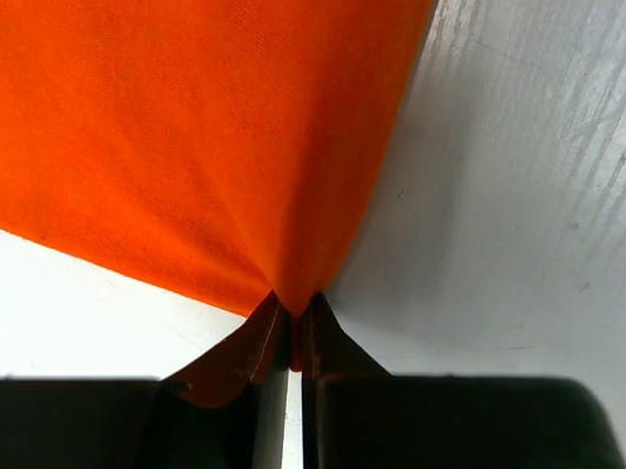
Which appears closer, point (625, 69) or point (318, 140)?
point (625, 69)

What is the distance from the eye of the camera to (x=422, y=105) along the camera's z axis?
109 mm

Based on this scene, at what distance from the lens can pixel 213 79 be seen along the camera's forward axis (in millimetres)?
118

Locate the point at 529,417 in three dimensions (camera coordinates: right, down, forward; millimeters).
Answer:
(16, 13, 32)

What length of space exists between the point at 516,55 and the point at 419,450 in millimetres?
92

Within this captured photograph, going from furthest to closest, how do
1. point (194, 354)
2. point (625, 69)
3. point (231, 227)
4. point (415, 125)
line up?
point (194, 354), point (231, 227), point (415, 125), point (625, 69)

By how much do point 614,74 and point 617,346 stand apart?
71 mm

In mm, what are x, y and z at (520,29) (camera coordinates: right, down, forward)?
(43, -42, 95)

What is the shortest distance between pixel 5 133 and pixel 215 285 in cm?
8.3

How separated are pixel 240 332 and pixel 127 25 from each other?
83 millimetres

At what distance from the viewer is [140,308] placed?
0.18 m

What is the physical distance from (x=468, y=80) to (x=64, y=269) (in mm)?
171

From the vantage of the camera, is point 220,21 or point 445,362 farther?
point 445,362

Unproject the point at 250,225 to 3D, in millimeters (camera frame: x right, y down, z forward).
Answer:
(-18, -3, 135)

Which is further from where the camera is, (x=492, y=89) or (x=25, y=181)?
(x=25, y=181)

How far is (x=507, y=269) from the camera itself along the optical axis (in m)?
0.12

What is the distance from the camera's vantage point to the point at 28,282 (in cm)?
20.5

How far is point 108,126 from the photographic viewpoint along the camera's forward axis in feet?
0.44

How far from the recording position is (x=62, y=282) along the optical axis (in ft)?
0.64

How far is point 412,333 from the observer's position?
0.465 ft

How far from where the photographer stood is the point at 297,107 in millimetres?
113

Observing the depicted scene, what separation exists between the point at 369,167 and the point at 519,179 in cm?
3.6

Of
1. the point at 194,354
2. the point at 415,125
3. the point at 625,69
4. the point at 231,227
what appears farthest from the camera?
the point at 194,354
